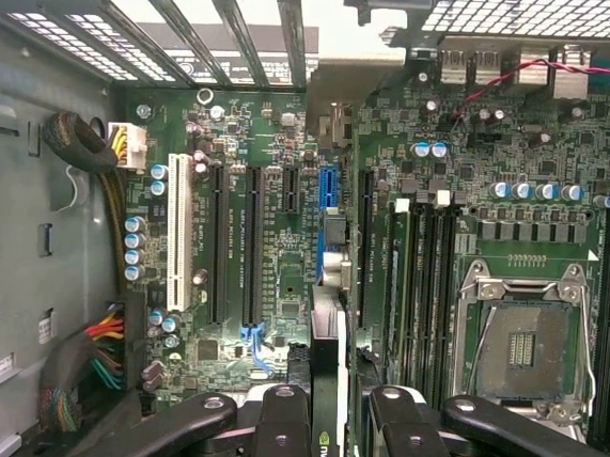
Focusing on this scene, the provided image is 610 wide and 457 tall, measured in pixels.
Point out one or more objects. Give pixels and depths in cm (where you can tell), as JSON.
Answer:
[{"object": "bare processor socket", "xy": [519, 343], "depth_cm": 24.0}, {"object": "gpu", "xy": [328, 331]}]

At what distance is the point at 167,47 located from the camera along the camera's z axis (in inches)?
6.96

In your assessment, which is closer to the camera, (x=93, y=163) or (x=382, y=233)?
(x=93, y=163)

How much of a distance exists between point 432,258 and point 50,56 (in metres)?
0.21

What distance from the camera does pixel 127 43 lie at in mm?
170

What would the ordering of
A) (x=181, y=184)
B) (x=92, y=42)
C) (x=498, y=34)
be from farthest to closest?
(x=181, y=184) > (x=498, y=34) > (x=92, y=42)

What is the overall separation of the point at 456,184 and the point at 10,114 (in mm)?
213

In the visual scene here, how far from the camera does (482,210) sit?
0.24m

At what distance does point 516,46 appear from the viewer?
0.20 metres

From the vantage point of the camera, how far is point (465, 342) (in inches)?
9.49

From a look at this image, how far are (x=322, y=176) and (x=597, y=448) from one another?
0.738ft

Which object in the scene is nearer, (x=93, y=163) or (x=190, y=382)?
(x=93, y=163)

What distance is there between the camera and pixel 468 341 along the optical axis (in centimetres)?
24.1

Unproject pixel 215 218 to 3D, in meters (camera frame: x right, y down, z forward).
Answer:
(-0.051, -0.006, 0.240)

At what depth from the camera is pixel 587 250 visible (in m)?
0.24

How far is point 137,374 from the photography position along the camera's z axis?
9.22 inches

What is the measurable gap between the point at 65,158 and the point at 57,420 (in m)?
0.11

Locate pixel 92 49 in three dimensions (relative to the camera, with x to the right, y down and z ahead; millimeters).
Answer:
(-90, -76, 177)
